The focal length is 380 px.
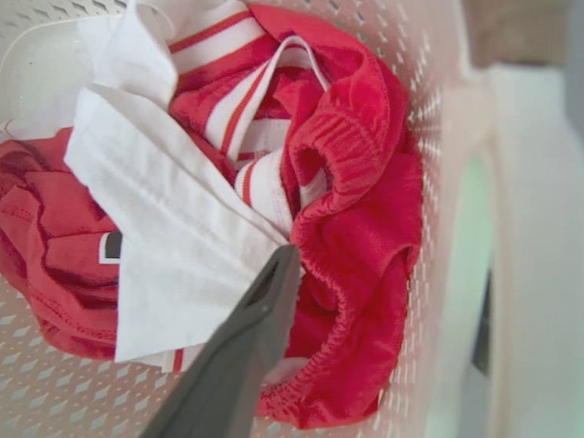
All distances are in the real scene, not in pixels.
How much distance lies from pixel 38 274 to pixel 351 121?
18.0cm

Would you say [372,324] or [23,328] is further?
[23,328]

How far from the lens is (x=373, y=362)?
0.185m

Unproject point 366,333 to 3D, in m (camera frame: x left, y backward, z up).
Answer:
(-0.036, -0.186, -0.057)

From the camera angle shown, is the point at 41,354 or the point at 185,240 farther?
the point at 41,354

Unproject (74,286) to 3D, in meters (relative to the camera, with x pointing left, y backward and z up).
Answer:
(0.110, -0.219, -0.035)

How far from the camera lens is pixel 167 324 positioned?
19.6 centimetres

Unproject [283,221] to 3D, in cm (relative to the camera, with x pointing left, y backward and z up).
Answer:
(0.4, -18.7, -0.1)

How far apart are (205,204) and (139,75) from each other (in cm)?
6.9

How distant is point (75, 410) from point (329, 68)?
0.786ft

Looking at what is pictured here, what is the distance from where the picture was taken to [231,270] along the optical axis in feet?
0.613

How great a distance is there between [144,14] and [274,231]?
11.3 cm

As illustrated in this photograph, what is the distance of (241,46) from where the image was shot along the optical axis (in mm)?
192

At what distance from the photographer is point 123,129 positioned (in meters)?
0.182

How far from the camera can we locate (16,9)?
244 millimetres

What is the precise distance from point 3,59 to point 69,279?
149 mm

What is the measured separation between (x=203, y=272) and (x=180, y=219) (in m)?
0.026

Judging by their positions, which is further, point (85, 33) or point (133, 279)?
point (85, 33)

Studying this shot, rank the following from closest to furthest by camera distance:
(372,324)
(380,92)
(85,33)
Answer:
(380,92) → (372,324) → (85,33)

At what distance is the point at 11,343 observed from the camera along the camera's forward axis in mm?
275

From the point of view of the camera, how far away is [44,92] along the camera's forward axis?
26.2 cm

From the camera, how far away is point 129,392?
0.834 feet

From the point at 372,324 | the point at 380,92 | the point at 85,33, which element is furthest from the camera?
the point at 85,33
